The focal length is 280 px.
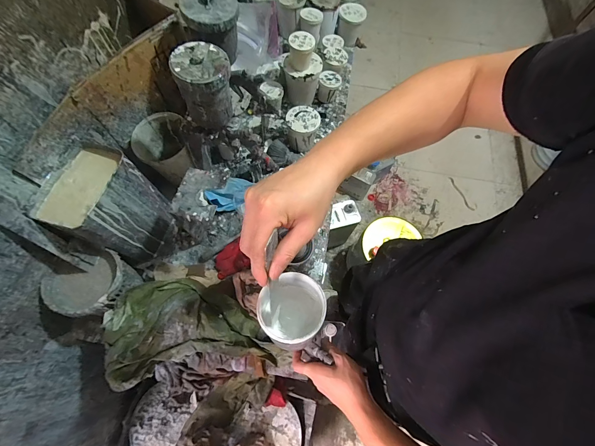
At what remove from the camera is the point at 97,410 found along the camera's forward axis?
0.740m

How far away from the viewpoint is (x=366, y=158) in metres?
0.309

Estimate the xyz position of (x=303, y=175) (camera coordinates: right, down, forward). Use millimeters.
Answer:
(6, -47, 277)

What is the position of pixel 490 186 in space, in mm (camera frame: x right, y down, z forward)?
(1009, -192, 1475)

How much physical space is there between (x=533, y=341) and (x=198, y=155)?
0.688 metres

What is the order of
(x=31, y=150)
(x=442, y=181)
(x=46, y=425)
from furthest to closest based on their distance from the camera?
(x=442, y=181) → (x=46, y=425) → (x=31, y=150)

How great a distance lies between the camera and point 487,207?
1474 mm

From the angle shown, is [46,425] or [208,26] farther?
[46,425]

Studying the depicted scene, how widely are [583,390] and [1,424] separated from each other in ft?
2.640

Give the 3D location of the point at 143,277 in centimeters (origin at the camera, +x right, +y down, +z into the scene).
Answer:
(-36.5, 12.9, 66.8)

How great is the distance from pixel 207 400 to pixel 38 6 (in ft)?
3.215

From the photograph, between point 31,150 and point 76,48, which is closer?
point 31,150

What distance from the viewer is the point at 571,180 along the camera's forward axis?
21.1 centimetres

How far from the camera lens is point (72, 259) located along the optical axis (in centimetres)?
53.1

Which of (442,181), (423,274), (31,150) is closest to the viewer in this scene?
(423,274)

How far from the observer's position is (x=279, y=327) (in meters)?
0.446

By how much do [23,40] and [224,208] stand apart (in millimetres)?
452

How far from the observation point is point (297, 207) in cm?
26.5

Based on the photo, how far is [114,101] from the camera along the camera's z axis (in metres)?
0.576

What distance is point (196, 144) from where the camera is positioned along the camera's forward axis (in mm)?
657

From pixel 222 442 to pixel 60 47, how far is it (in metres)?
1.011

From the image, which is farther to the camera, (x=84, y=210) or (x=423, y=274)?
(x=84, y=210)

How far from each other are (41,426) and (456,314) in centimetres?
81.1
